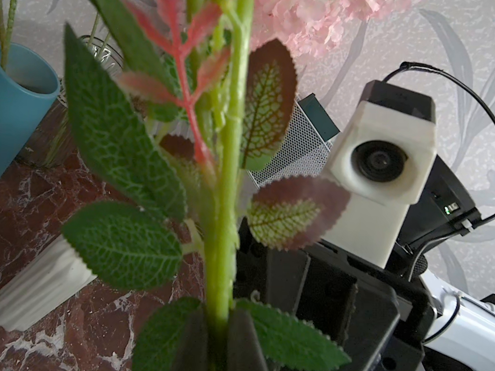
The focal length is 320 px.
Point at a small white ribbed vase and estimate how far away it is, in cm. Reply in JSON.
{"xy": [58, 274], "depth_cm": 33.0}
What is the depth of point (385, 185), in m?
0.131
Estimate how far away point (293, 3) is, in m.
0.448
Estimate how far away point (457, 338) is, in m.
0.312
